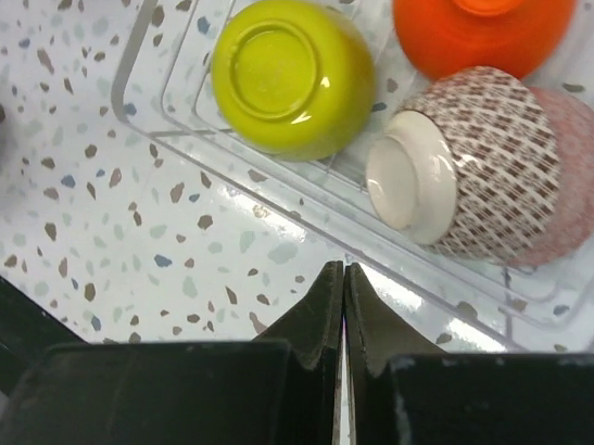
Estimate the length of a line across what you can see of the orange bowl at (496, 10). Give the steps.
Actual span ≈ 10.2 cm
Opposite edges: (394, 16), (571, 16)
Span in pixels = 571 - 394 = 177 px
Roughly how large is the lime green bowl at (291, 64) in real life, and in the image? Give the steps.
Actual span ≈ 10.7 cm
Opposite edges: (214, 51), (370, 106)
Span in pixels = sqrt((370 - 214)^2 + (106 - 51)^2) = 165 px
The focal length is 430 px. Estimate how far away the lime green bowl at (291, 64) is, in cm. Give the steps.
Distance from the camera = focal length * actual span / span in pixels = 430 * 10.7 / 165 = 27.9 cm
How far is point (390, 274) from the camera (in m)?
0.337
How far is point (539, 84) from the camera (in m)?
0.297
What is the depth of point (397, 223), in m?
0.237
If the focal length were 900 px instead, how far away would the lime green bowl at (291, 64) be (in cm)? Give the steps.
Distance from the camera = focal length * actual span / span in pixels = 900 * 10.7 / 165 = 58.4 cm
